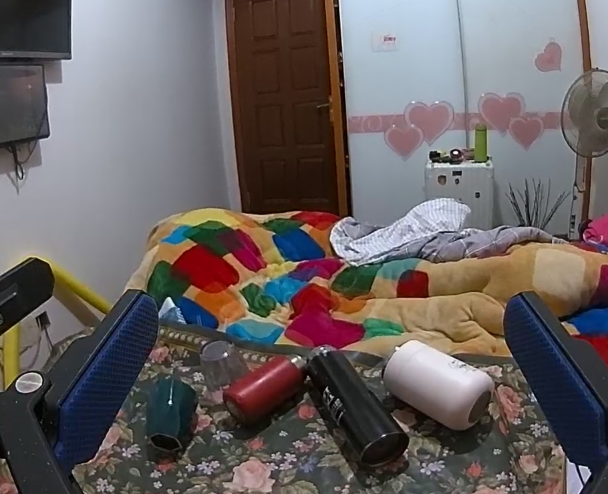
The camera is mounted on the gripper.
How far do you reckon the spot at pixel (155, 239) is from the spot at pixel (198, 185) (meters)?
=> 1.53 metres
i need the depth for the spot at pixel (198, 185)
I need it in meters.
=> 2.75 metres
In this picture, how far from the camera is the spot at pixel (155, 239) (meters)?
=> 1.29 metres
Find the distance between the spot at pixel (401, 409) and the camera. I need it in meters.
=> 0.52 metres
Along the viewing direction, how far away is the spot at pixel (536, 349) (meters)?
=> 0.09 metres
